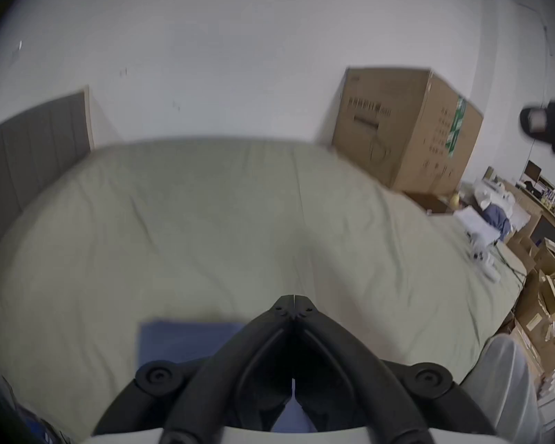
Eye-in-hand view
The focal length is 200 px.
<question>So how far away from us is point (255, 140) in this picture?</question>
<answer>38.7 inches</answer>
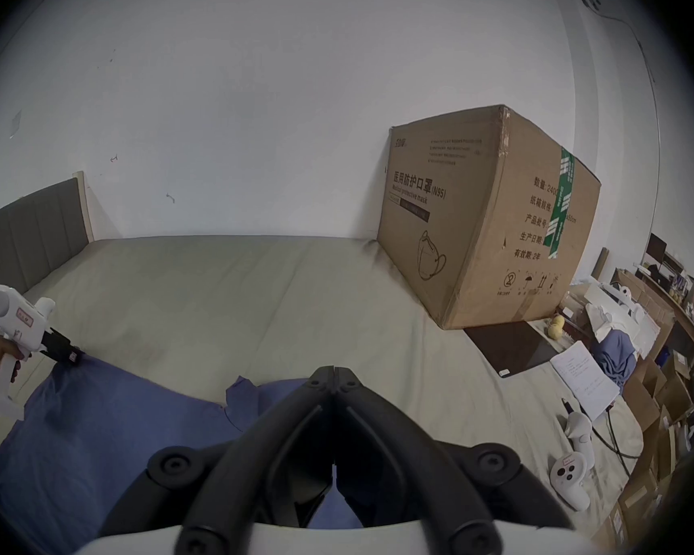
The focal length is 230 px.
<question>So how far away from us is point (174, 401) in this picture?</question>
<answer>9.6 inches</answer>
